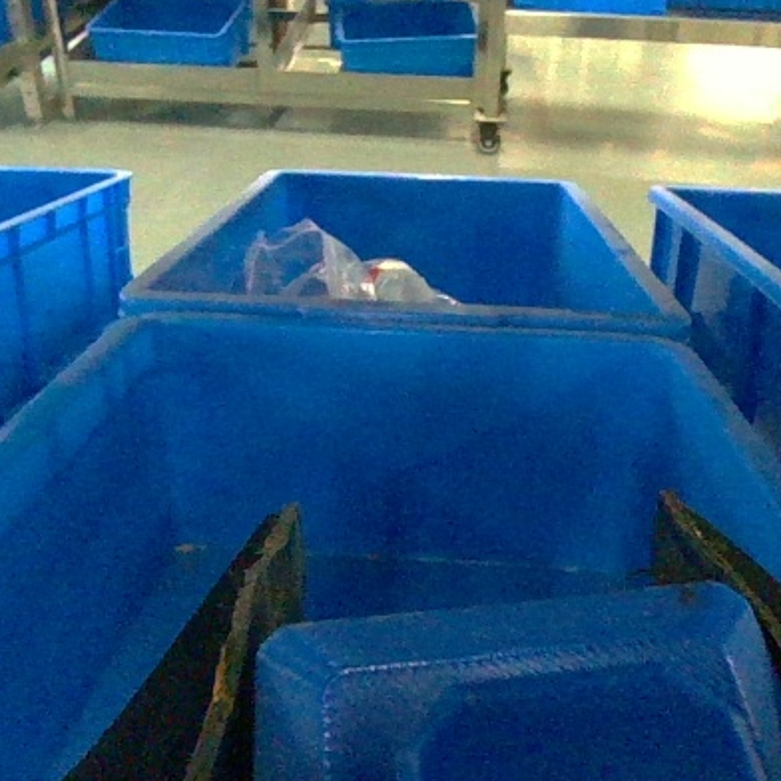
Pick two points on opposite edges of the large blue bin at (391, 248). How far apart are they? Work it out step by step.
Actual size ≈ 34.6 cm
Opposite edges: (186, 239), (638, 260)
Apparent size = √((638 - 186)² + (260 - 239)²) = 452 px
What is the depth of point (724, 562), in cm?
7.9
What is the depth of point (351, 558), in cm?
50.6
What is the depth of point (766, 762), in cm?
6.4
